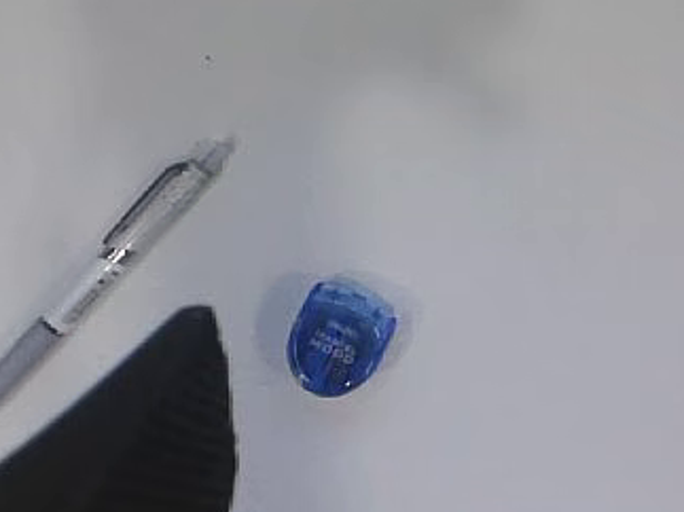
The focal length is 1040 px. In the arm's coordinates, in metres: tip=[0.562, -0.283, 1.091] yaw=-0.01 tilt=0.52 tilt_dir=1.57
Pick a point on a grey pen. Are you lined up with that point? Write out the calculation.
Grey pen: pixel (185, 180)
Going straight down, the gripper lands at: (456, 243)
Gap right in the image ~ -0.109 m
Gap up in the image ~ 0.027 m
Image right, in the arm's axes = (cos(yaw), sin(yaw)) = (cos(-0.01), sin(-0.01)) = (1.000, -0.010)
Image up, in the arm's axes = (-sin(yaw), cos(yaw)) = (0.010, 1.000)
Move = gap right * image right + gap up * image up = -0.109 * (1.000, -0.010) + 0.027 * (0.010, 1.000) = (-0.109, 0.028) m
Goal = tip + move = (0.562, -0.283) + (-0.109, 0.028) = (0.453, -0.255) m
Distance to move = sqrt((-0.109)**2 + 0.028**2) = 0.113 m
Lined up (within 0.02 m)? 0.113 >= 0.02, so no
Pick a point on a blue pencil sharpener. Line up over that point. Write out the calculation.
Blue pencil sharpener: pixel (346, 322)
Going straight down, the gripper lands at: (456, 243)
Gap right in the image ~ -0.043 m
Gap up in the image ~ -0.029 m
Image right, in the arm's axes = (cos(yaw), sin(yaw)) = (cos(-0.01), sin(-0.01)) = (1.000, -0.010)
Image up, in the arm's axes = (-sin(yaw), cos(yaw)) = (0.010, 1.000)
Move = gap right * image right + gap up * image up = -0.043 * (1.000, -0.010) + (-0.029) * (0.010, 1.000) = (-0.043, -0.029) m
Goal = tip + move = (0.562, -0.283) + (-0.043, -0.029) = (0.519, -0.312) m
Distance to move = sqrt((-0.043)**2 + (-0.029)**2) = 0.052 m
Lined up to begin with (within 0.02 m)? 0.052 >= 0.02, so no
